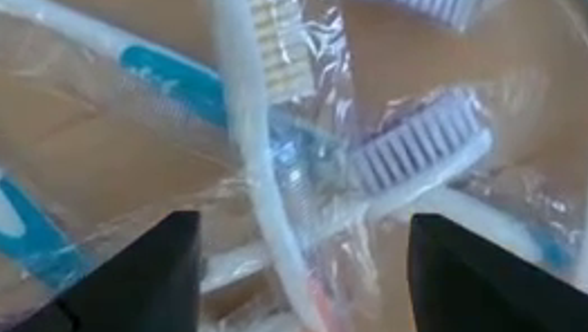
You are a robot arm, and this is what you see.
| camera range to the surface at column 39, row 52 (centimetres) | 15.1 |
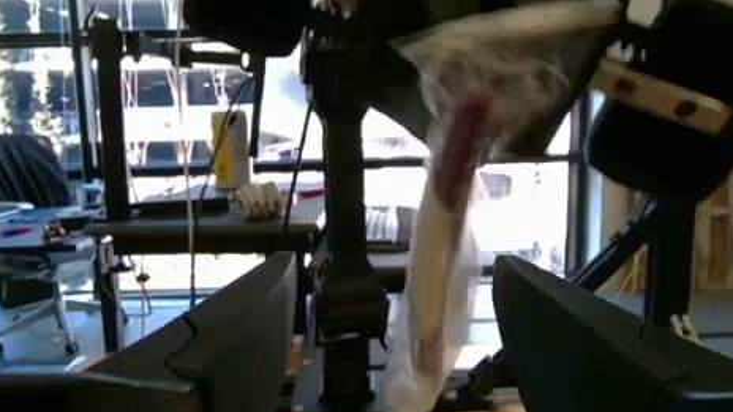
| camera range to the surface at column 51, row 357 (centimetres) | 252.1 |
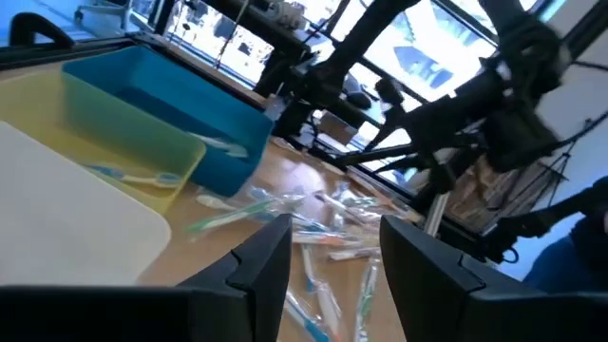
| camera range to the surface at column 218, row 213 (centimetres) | 39.4 |
